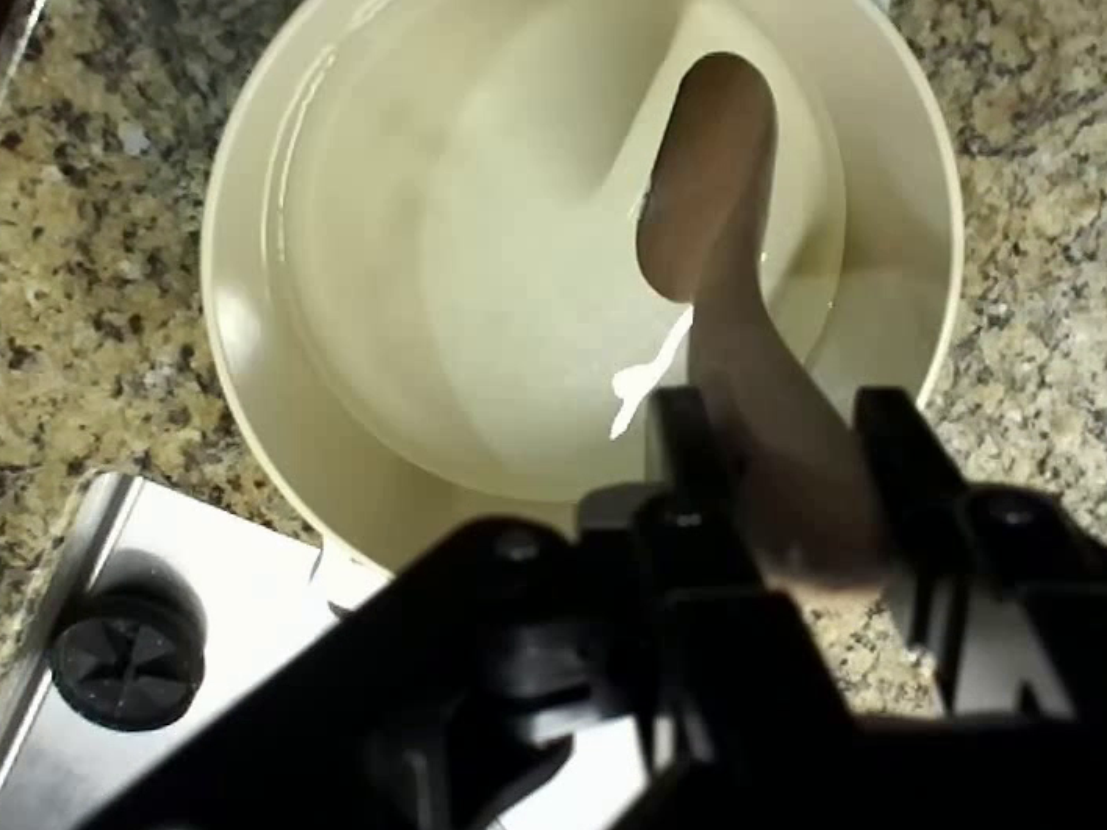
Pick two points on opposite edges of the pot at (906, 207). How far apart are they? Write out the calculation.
Physical size ≈ 23.6 cm
Opposite edges: (204, 308), (924, 74)
Size in the image = √((924 − 204)² + (308 − 74)²) = 757 px
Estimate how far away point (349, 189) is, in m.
0.440
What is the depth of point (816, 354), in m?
0.464
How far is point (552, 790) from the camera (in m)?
0.745
